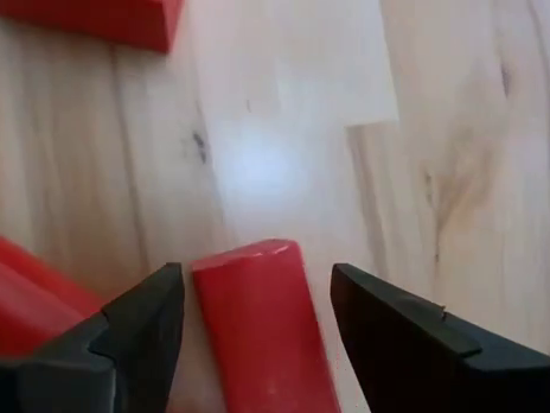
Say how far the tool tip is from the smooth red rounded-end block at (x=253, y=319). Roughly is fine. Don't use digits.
Fourteen millimetres
